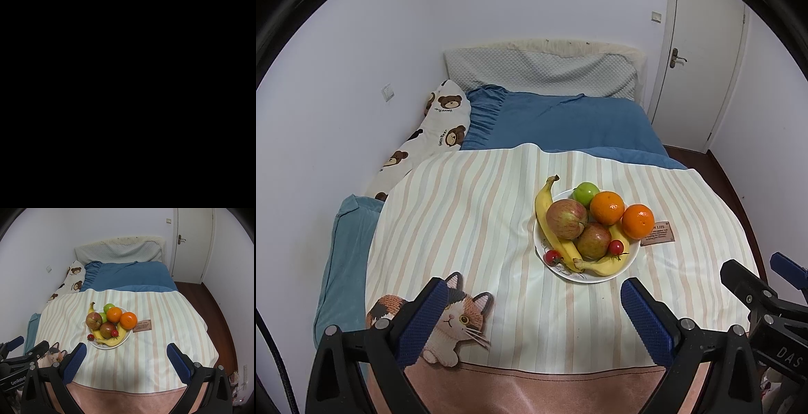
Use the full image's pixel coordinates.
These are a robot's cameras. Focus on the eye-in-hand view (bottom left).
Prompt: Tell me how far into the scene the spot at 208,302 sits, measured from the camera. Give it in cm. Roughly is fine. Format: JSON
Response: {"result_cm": 139}

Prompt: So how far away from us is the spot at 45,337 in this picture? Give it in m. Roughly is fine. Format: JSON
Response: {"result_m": 0.36}

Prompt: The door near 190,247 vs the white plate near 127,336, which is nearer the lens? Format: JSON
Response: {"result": "white plate"}

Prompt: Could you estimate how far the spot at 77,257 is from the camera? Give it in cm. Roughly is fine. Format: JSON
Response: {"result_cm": 141}

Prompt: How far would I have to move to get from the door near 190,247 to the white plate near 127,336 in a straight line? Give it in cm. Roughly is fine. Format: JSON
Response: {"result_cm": 189}

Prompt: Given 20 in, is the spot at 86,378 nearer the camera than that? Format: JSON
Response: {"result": true}

